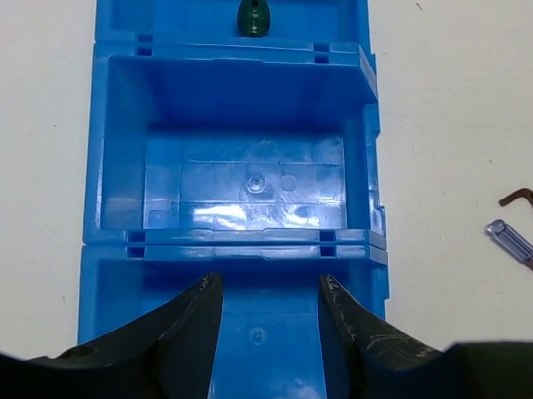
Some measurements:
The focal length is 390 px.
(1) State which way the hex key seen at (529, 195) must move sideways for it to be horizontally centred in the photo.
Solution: Left.
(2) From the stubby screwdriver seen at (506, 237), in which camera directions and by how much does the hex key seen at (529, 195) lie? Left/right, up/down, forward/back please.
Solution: Right by 37 millimetres; up by 47 millimetres; forward by 19 millimetres.
